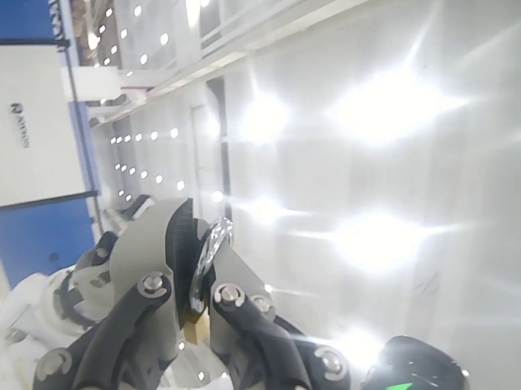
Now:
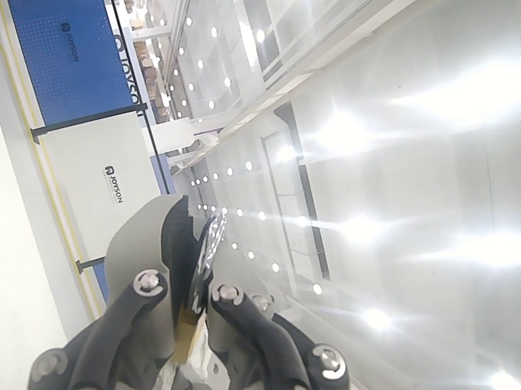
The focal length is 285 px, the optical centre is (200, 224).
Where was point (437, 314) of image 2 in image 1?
[314, 288]
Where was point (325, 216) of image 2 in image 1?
[238, 195]
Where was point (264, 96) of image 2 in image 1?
[199, 64]
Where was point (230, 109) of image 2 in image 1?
[163, 68]
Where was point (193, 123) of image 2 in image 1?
[121, 75]
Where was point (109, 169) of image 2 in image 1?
[17, 107]
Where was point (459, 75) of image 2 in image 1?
[368, 87]
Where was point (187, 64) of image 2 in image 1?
[123, 6]
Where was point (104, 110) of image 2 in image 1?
[18, 37]
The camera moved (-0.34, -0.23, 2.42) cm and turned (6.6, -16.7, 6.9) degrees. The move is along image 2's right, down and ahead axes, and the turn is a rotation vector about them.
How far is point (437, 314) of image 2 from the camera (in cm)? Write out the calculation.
Match in image 1: (314, 288)
Lens distortion: too large to triangulate
Depth by eye ≈ 372.9 cm
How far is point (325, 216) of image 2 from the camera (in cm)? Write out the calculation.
Match in image 1: (238, 195)
Lens distortion: small
Corrected for the turn = (238, 195) rotated by (-6.6, 16.7, -6.9) degrees = (326, 217)
Parallax in x = 326 − 325 = 1 px, too small to triangulate
Depth by eye ≈ 521.2 cm
